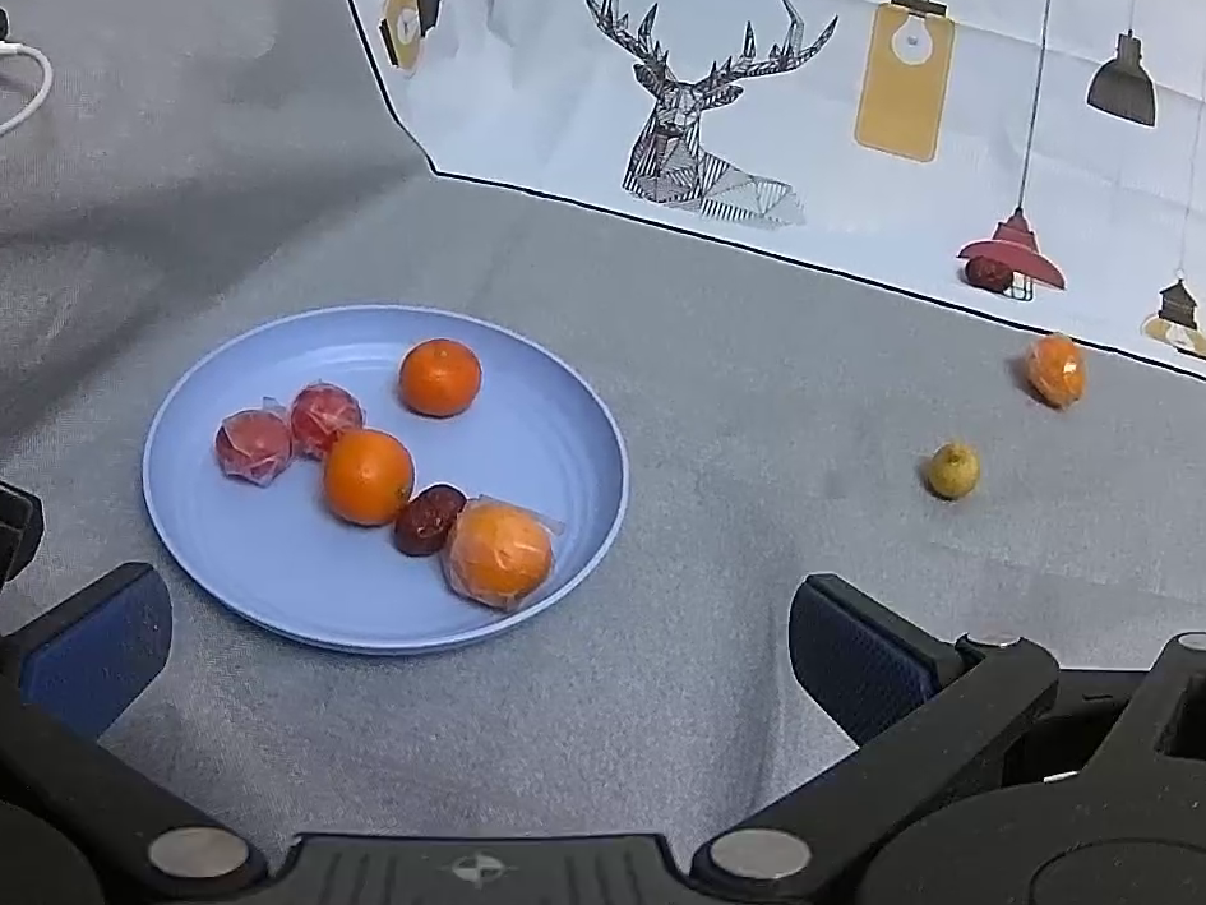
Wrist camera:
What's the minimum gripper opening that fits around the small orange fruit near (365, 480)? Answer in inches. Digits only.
1.4
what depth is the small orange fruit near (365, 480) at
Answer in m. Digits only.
0.368
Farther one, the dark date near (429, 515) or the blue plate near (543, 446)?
blue plate
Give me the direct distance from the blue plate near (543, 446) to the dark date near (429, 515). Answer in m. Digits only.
0.077
